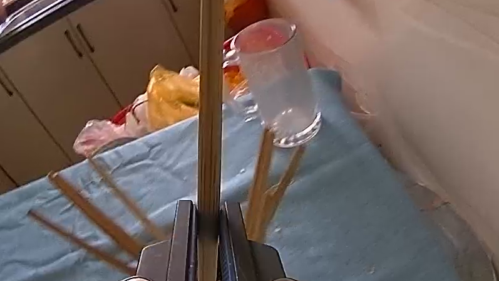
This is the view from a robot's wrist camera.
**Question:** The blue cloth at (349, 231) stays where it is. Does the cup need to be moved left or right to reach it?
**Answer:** Right.

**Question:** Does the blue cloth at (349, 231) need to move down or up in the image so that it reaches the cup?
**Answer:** Up.

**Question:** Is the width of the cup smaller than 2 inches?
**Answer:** No.

